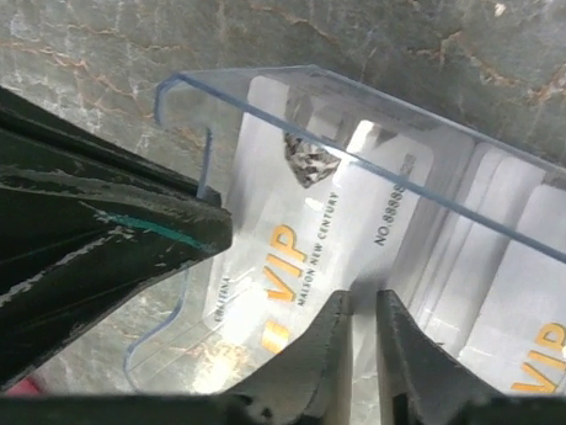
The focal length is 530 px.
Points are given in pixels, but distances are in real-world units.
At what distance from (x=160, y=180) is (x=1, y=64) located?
14.2 centimetres

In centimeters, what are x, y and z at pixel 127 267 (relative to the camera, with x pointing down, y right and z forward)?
(1.4, -3.8, 14.2)

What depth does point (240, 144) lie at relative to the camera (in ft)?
0.493

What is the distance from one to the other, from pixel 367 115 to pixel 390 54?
3.1cm

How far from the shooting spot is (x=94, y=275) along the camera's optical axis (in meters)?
0.137

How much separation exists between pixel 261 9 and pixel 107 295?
0.098 metres

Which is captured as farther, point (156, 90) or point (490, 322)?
point (156, 90)

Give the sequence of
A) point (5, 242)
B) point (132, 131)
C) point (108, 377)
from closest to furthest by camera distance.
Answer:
point (5, 242)
point (132, 131)
point (108, 377)

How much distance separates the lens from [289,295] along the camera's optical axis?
0.522ft

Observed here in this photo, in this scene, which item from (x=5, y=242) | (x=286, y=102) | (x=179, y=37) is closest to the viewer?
(x=5, y=242)

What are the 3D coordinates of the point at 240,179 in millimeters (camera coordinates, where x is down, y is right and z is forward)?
(-9, -11, 154)

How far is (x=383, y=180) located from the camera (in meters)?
0.133

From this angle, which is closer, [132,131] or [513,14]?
[513,14]

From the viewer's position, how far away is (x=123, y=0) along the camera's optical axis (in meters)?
0.201

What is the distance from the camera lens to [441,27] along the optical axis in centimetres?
14.6

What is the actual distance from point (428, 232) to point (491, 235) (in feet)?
0.058

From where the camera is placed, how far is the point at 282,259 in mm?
156

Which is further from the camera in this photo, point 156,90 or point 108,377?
point 108,377

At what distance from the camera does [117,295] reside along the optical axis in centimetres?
14.4

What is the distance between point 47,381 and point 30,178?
0.238 m

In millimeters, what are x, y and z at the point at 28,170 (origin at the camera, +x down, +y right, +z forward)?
(-7, -46, 106)

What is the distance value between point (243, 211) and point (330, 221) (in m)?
0.028

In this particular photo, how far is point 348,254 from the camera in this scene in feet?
0.475
